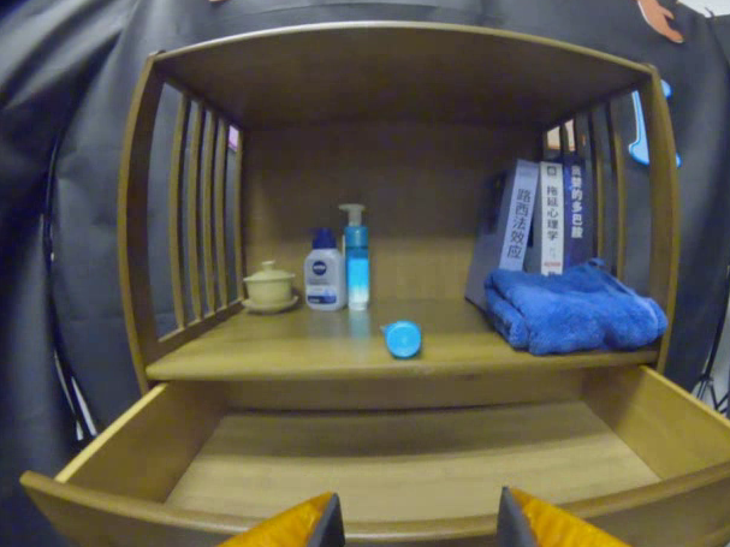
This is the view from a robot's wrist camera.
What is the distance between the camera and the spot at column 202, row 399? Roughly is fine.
Maybe 398 mm.
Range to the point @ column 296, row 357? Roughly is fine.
Its depth is about 362 mm.
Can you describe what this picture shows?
A wooden shelf unit with an open, empty drawer holds a lidded cup, bottles, books, a folded towel and a small blue object, with orange and dark gripper fingers at the bottom edge.
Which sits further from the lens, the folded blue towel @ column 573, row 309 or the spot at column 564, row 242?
I think the spot at column 564, row 242.
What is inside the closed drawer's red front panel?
The drawer is not closed or red; it is an open wooden drawer and it looks empty.
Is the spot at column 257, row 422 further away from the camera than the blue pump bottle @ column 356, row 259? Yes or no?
No
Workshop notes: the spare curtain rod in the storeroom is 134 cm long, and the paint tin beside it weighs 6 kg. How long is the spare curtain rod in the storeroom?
The spare curtain rod is 134 cm long.
